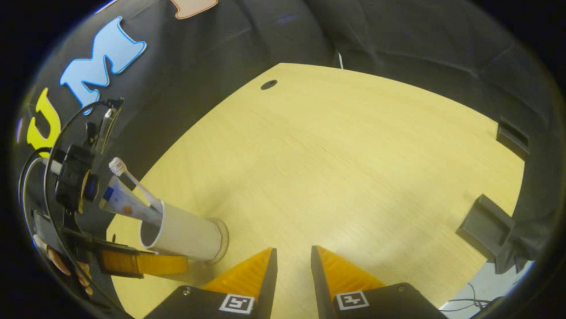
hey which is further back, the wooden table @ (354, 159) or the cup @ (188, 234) The wooden table is further away.
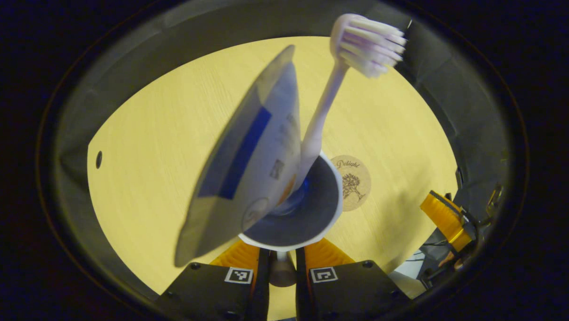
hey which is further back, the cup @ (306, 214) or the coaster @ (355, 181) The coaster is further away.
